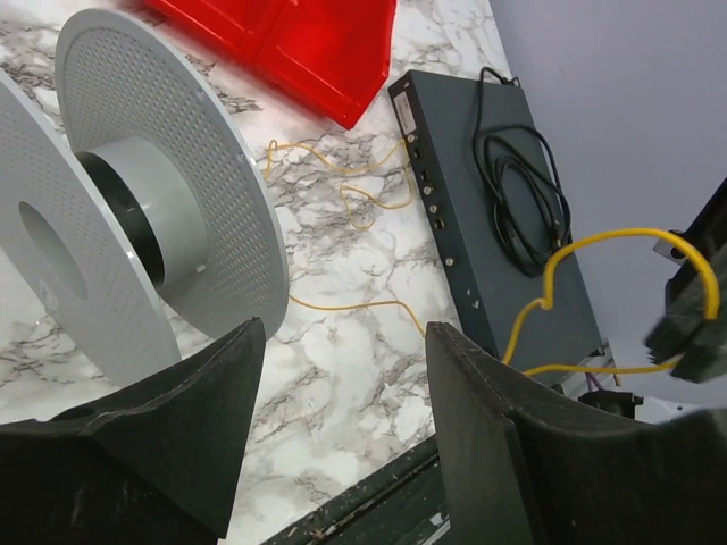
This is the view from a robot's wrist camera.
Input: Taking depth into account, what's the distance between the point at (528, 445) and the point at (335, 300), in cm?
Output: about 39.3 centimeters
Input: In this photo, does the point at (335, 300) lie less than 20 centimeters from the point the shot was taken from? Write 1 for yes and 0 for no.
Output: 0
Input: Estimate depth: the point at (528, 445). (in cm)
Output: about 6.1 centimeters
